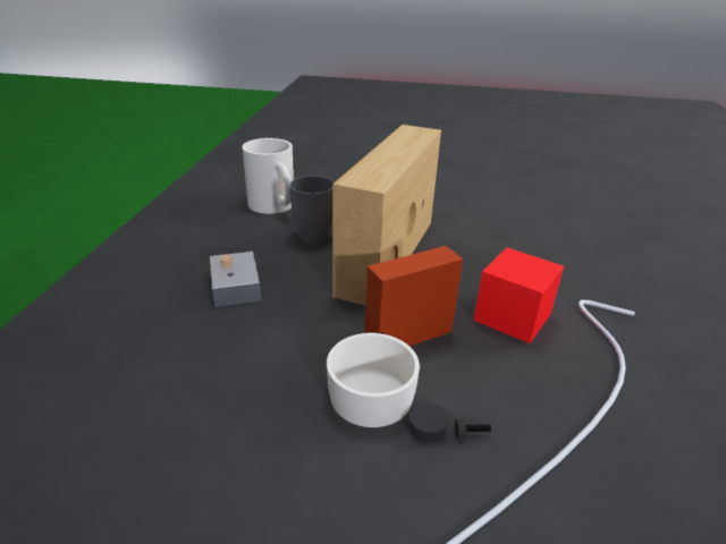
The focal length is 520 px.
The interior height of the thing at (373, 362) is 3cm.
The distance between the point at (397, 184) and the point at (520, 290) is 16cm.
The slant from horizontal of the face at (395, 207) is 90°.
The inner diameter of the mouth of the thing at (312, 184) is 5cm.
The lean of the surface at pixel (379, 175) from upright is 90°.
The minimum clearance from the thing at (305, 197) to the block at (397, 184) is 5cm.
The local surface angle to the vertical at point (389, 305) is 0°.
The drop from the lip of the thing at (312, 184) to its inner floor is 7cm.
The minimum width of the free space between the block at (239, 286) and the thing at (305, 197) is 8cm.
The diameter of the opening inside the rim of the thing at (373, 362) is 7cm.
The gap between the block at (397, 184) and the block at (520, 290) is 10cm.
